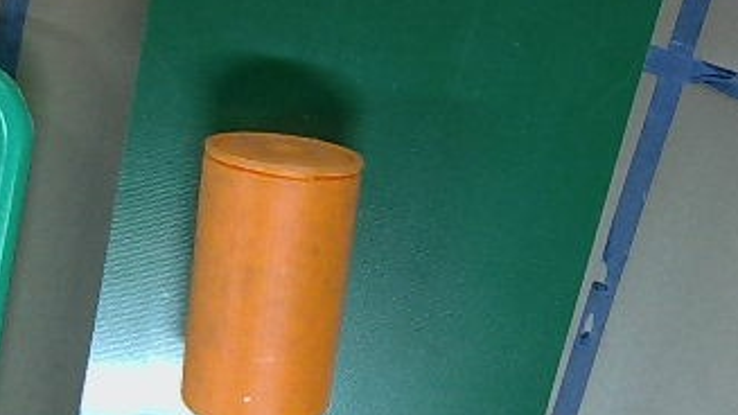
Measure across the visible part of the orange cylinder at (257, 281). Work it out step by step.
True size ≈ 4.4 cm
Endpoints: (193, 273), (343, 292)
Size in the image = √((343 - 193)² + (292 - 273)²) = 151 px
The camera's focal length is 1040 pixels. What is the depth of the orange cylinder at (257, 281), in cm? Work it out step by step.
Distance = focal length × true size / size in the image = 1040 × 4.4 / 151 = 30.3 cm
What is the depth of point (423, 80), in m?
0.316
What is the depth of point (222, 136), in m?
0.308
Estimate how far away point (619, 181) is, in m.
0.394
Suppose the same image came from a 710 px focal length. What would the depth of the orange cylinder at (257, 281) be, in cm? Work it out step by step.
Distance = focal length × true size / size in the image = 710 × 4.4 / 151 = 20.7 cm
